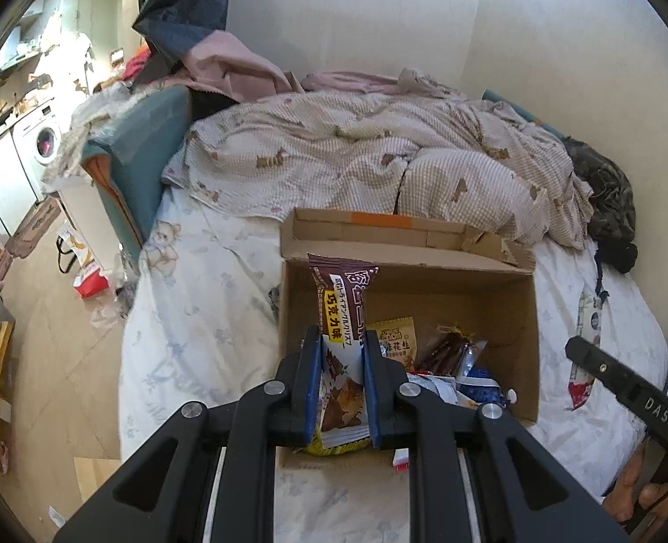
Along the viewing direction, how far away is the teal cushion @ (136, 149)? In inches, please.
approximately 13.9 inches
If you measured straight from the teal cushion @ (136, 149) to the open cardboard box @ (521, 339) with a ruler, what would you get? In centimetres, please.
approximately 66.1 centimetres
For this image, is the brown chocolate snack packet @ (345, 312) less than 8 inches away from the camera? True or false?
true
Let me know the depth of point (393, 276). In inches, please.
approximately 10.7 inches
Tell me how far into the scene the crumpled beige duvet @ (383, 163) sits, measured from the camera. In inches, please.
approximately 20.1 inches
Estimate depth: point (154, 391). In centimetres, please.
approximately 26.8 centimetres
